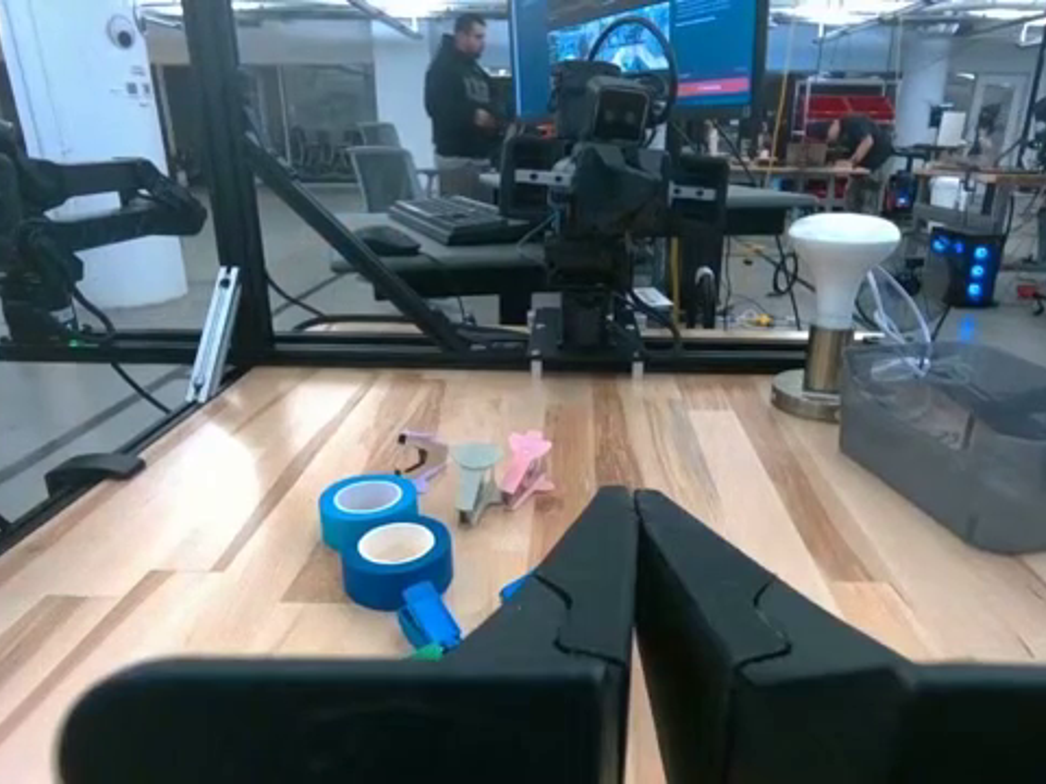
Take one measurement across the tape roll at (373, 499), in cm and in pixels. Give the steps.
Real size ≈ 6.0 cm
Opposite edges: (321, 523), (412, 486)
Size in pixels = √((412 − 321)² + (523 − 486)²) = 98 px
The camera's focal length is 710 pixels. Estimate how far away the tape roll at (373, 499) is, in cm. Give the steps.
Distance from the camera = focal length × real size / size in pixels = 710 × 6.0 / 98 = 43.5 cm
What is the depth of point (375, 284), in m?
0.764
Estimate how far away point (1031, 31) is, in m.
4.101
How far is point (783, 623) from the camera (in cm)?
6.5
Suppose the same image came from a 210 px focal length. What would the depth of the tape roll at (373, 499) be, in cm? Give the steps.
Distance from the camera = focal length × real size / size in pixels = 210 × 6.0 / 98 = 12.9 cm
